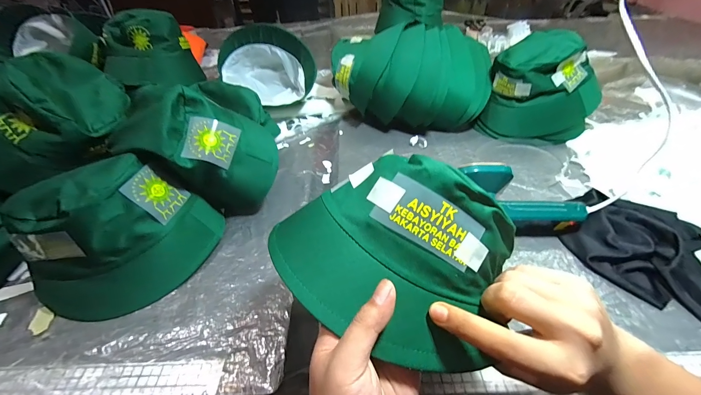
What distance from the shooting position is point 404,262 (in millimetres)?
213

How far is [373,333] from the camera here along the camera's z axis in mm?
185

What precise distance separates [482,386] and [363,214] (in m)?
0.216

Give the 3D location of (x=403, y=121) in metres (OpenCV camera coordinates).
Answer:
(0.108, -0.155, 0.619)

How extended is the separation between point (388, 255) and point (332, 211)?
0.057 metres

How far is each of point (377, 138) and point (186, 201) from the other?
0.377 metres

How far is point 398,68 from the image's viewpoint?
0.576 meters

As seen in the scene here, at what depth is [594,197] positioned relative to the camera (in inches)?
16.91

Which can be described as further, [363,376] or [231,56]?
[231,56]

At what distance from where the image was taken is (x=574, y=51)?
51.2cm

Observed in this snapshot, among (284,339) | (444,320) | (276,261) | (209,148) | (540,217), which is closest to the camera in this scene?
(444,320)

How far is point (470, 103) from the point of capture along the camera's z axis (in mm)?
587

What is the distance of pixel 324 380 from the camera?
18.1 centimetres

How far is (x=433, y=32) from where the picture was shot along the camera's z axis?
0.577 metres

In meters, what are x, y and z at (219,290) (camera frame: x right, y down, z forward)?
(-0.162, 0.114, 0.373)

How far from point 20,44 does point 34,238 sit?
0.622 meters

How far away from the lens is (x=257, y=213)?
0.478m

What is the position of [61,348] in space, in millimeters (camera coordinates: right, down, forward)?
(-305, 159, 318)

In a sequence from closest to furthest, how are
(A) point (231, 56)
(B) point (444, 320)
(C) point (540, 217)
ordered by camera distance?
1. (B) point (444, 320)
2. (C) point (540, 217)
3. (A) point (231, 56)

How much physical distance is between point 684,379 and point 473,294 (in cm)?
16.1

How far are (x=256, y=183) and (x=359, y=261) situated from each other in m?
0.273

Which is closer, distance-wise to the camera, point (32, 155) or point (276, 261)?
point (276, 261)

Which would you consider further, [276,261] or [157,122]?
[157,122]
